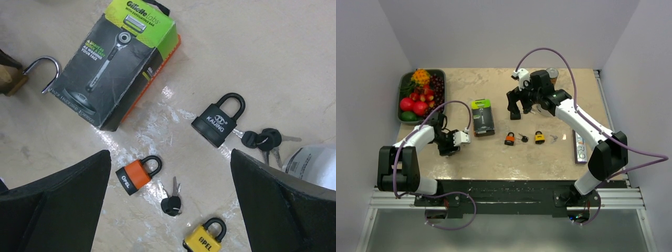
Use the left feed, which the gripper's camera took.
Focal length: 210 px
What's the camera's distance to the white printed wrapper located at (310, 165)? 24.9 centimeters
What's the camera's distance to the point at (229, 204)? 33.3 centimeters
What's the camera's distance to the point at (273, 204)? 8.6 centimeters
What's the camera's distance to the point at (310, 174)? 24.1 centimeters
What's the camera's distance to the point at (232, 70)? 34.5 centimeters
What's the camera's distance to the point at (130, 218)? 34.9 centimeters
